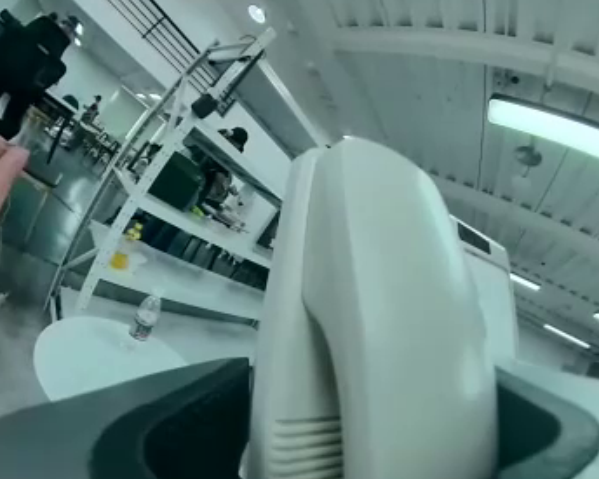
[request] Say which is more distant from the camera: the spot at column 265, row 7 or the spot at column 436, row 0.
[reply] The spot at column 265, row 7.
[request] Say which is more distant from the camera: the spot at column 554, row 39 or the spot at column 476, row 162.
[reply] The spot at column 476, row 162.
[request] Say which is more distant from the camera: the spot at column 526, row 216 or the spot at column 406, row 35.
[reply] The spot at column 526, row 216.
